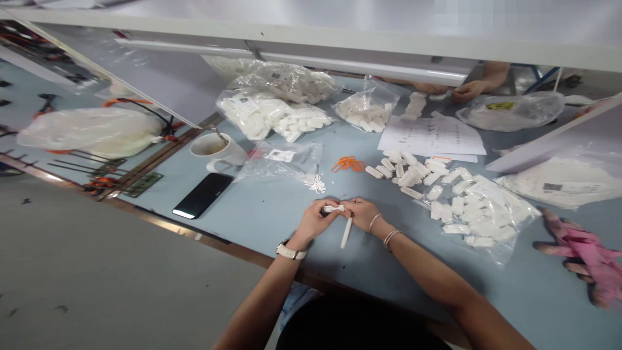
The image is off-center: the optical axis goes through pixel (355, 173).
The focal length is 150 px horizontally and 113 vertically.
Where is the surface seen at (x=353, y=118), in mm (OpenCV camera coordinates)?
(-6, -248, 525)

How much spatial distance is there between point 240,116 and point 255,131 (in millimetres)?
62

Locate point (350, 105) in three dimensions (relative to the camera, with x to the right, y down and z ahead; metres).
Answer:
(-0.017, -0.309, 0.531)

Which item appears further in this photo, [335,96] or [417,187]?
[335,96]

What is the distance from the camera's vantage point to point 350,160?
47.6 cm

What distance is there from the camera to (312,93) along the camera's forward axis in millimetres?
631

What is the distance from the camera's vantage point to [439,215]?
379 millimetres

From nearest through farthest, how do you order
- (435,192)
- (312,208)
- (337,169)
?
(312,208)
(435,192)
(337,169)

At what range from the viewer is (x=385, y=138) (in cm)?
52.4

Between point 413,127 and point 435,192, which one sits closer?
point 435,192

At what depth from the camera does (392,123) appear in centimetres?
55.2

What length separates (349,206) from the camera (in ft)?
1.148

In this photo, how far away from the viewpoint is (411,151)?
48.3 cm

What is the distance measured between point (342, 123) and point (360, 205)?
0.408 metres

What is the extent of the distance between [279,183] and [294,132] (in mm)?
228

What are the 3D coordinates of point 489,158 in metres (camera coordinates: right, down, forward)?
(0.412, -0.059, 0.473)

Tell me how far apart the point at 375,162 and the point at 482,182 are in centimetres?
27.7

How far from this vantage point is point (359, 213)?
339 mm

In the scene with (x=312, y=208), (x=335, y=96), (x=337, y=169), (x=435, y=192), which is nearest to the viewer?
(x=312, y=208)

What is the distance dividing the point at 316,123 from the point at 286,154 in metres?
0.190

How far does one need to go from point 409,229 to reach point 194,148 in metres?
0.624

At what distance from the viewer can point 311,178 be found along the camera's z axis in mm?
449

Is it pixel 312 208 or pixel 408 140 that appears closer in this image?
pixel 312 208
